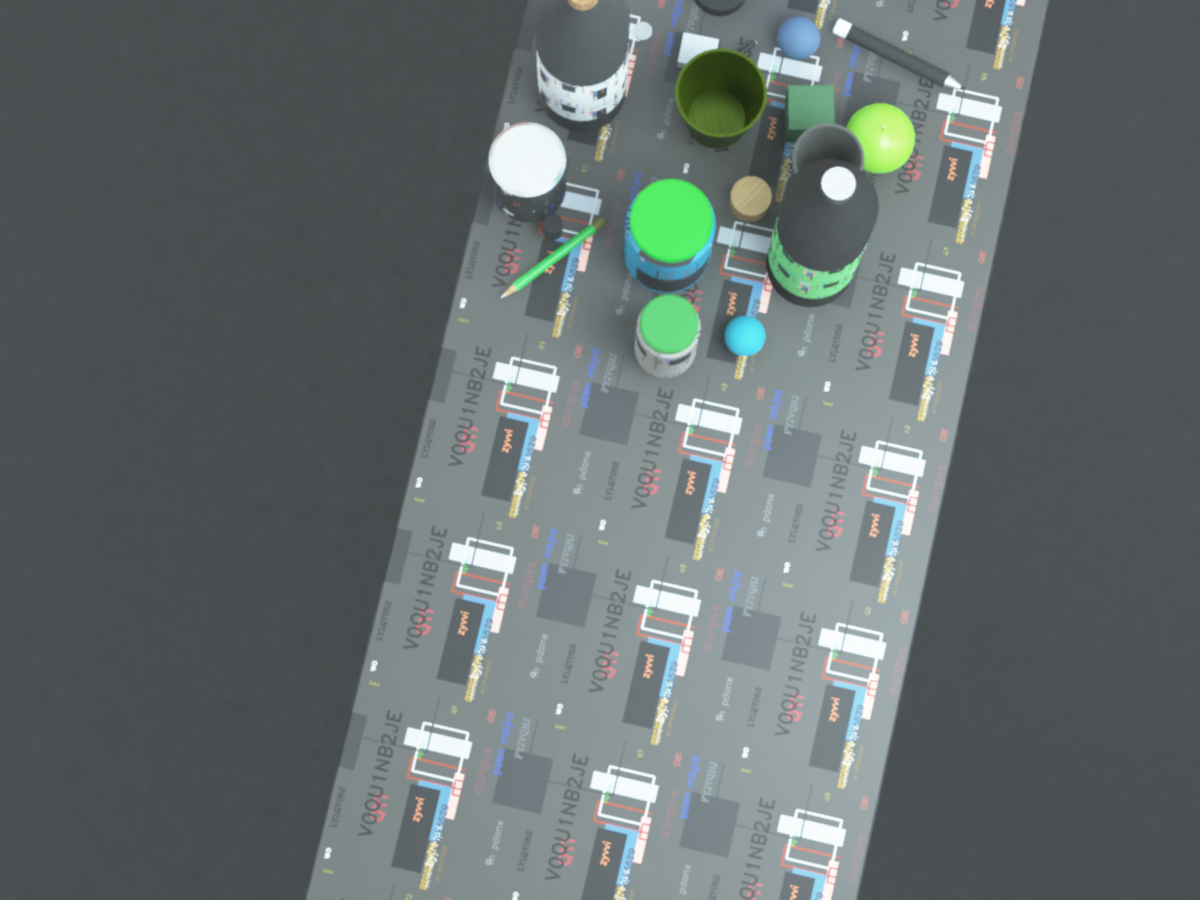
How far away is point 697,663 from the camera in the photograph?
2.760 meters

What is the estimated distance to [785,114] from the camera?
2.848m

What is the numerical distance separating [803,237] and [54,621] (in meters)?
1.420

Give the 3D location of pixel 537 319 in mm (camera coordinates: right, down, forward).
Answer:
(-62, -129, 2815)

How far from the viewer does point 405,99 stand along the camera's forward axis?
3.738 m

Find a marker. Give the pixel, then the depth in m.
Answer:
[895,55], 2.847 m

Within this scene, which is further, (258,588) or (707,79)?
(258,588)

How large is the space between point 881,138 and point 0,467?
4.590 feet

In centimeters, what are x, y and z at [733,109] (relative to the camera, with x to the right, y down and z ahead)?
(13.4, -34.1, 284.8)

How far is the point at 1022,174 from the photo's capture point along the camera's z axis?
3.728 metres

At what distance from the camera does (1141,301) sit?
12.144 ft

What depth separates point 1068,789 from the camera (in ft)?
11.799

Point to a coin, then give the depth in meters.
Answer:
(642, 31), 2.863 meters

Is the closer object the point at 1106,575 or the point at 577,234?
the point at 577,234

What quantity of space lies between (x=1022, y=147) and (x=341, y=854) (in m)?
1.509

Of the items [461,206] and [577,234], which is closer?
[577,234]

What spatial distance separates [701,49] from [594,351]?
1.061 feet

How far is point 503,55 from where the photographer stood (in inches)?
147.61

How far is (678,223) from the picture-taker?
8.829ft
